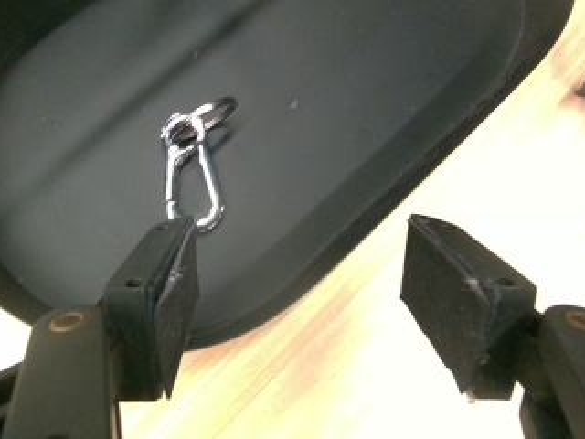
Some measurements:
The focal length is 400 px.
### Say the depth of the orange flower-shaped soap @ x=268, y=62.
orange flower-shaped soap not found

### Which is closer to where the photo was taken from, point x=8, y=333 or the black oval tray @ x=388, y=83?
point x=8, y=333

